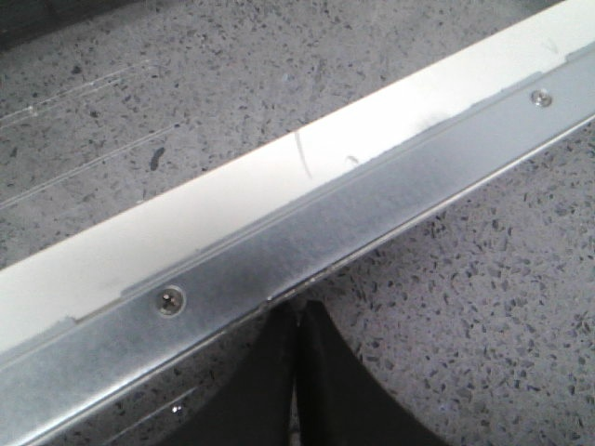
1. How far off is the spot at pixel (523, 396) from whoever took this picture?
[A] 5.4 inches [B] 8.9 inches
A
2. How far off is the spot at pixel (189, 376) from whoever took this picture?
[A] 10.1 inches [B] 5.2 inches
B
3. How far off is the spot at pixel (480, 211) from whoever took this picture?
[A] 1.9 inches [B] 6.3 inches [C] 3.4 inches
B
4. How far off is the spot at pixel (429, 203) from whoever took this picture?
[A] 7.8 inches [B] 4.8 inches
B
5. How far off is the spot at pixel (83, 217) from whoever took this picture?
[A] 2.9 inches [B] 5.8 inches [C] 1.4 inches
B
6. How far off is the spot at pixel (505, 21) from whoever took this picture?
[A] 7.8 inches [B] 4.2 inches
A
